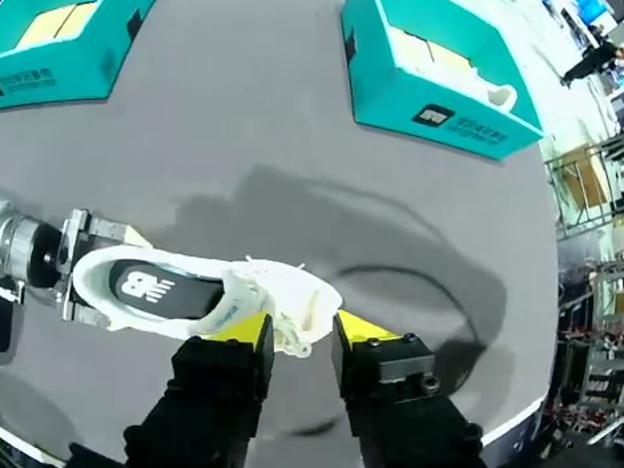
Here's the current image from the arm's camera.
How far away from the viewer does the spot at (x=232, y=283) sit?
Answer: about 25.7 cm
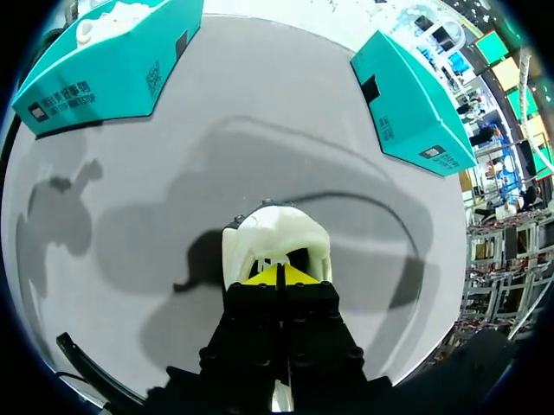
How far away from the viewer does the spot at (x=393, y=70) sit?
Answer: about 24.6 cm
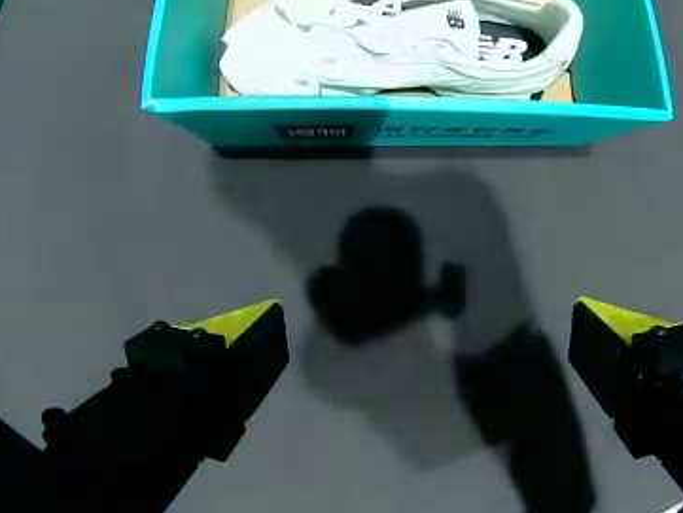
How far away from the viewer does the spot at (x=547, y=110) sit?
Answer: about 20.8 cm
